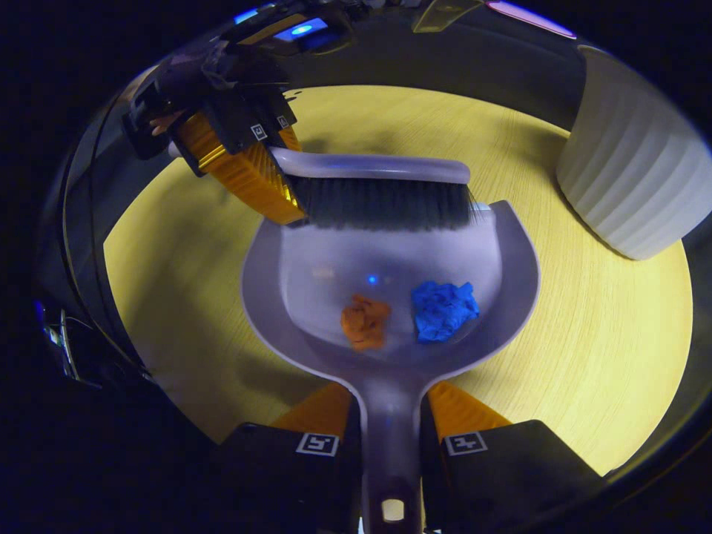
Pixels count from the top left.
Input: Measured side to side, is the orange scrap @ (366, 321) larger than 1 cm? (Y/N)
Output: Y.
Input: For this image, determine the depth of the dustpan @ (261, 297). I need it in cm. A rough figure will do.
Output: 14 cm.
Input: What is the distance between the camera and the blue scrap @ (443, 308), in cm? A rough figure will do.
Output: 14 cm.
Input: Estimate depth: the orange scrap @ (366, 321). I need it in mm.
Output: 144 mm.
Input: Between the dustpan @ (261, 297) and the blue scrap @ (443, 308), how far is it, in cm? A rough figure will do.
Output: 12 cm.
